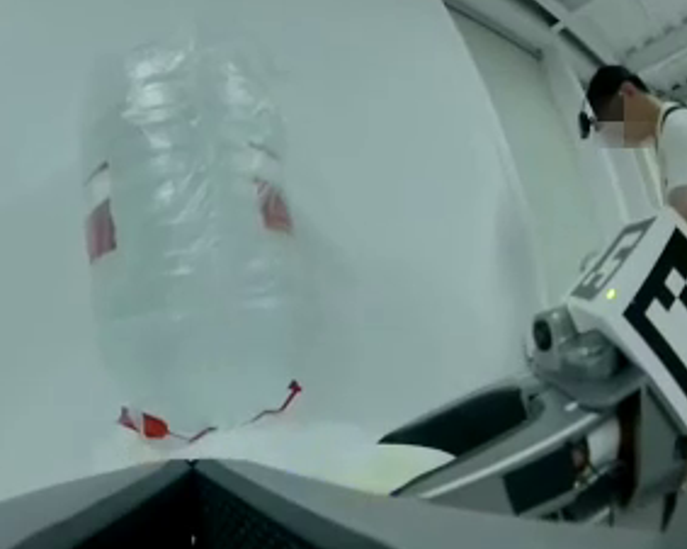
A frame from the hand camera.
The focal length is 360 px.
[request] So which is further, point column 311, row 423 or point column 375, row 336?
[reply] Point column 375, row 336 lies farther out.
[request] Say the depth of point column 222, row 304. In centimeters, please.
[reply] Roughly 31.8 cm from the viewpoint.
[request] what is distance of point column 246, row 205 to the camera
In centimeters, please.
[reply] It's about 34.0 cm away.
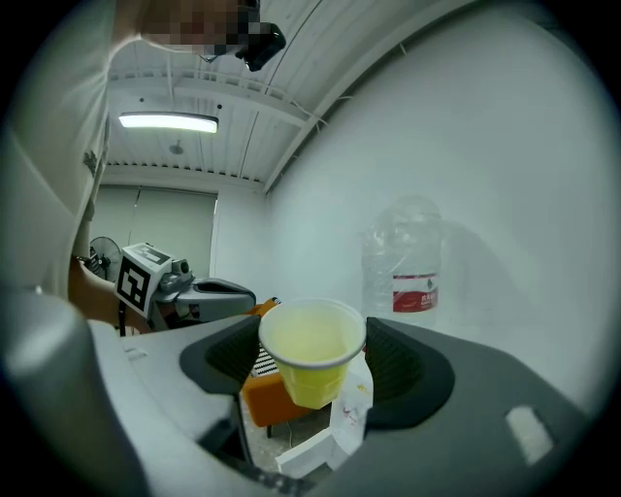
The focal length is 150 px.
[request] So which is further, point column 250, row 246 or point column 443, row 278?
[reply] Point column 250, row 246 lies farther out.
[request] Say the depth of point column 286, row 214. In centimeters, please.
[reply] Roughly 206.0 cm from the viewpoint.
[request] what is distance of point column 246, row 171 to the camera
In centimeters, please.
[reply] It's about 250.0 cm away.
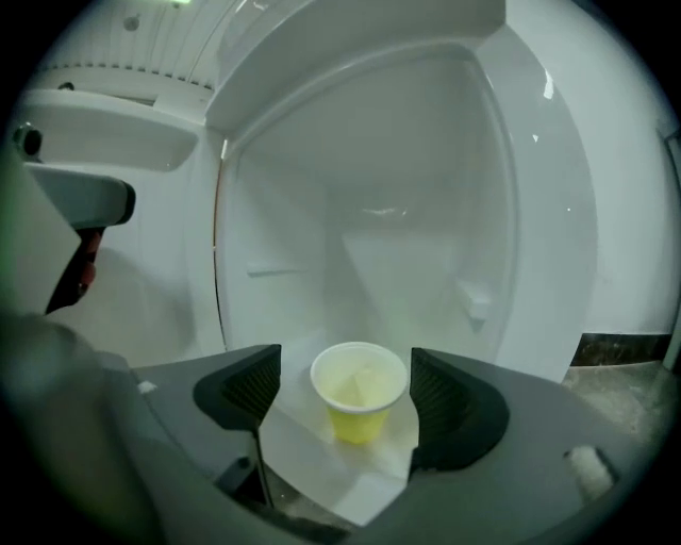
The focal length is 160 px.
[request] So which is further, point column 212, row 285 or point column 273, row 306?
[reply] Point column 273, row 306 lies farther out.
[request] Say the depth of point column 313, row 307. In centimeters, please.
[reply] Roughly 67.6 cm from the viewpoint.
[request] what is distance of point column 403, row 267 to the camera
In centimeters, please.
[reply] It's about 50.3 cm away.
